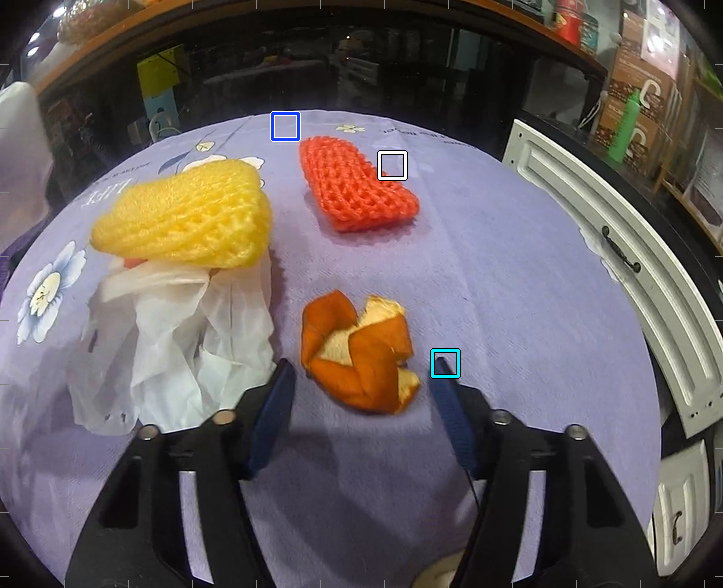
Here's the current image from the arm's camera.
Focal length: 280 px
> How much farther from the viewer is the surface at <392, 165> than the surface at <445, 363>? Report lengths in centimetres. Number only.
14.0
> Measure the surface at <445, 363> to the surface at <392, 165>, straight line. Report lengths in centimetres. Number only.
20.7
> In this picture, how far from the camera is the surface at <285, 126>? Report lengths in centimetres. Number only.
33.4
